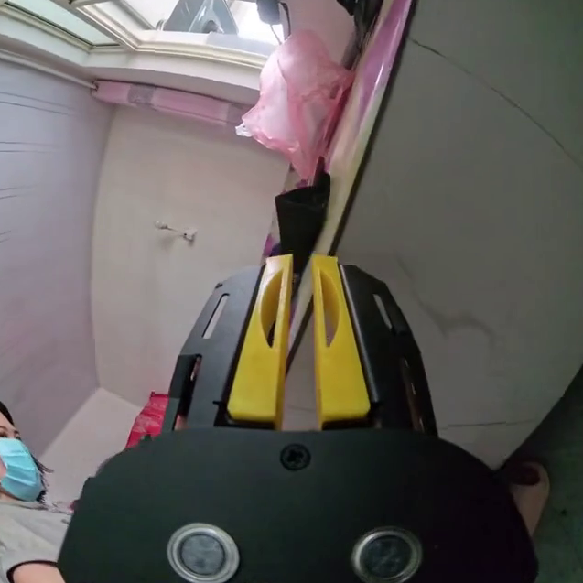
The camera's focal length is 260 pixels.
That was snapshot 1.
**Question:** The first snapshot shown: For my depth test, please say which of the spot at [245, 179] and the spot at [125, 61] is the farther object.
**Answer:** Between the spot at [125, 61] and the spot at [245, 179], the one that lies farther from the camera is the spot at [245, 179].

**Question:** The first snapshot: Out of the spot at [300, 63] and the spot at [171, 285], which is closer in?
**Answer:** Between the spot at [300, 63] and the spot at [171, 285], the one closer to the camera is the spot at [300, 63].

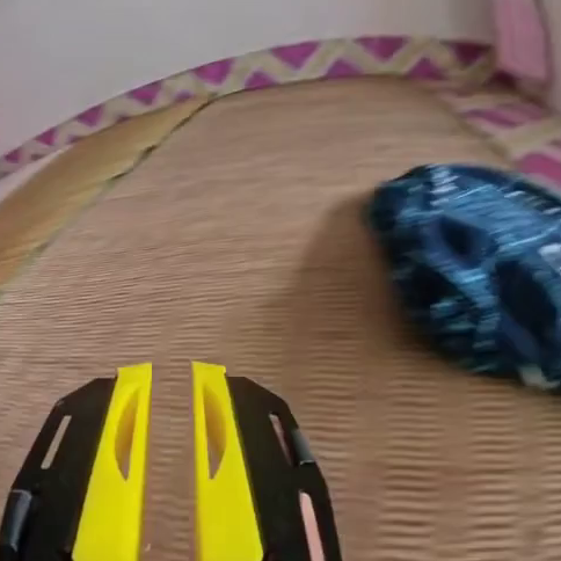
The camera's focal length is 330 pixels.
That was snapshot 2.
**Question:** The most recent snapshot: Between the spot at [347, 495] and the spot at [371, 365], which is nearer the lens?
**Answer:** Weighing the spot at [371, 365] against the spot at [347, 495] for camera distance, the nearer is the spot at [347, 495].

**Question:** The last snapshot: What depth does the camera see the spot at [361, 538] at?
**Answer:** The spot at [361, 538] appears at a camera distance of 0.21 metres.

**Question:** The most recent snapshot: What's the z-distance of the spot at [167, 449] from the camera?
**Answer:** The spot at [167, 449] is at a depth of 0.28 metres.

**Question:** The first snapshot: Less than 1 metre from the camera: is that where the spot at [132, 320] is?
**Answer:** nope

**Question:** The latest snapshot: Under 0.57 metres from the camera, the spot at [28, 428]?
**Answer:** yep

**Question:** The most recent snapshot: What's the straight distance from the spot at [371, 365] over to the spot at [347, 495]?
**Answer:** Measured in 3D, the distance from the spot at [371, 365] to the spot at [347, 495] is 0.14 metres.

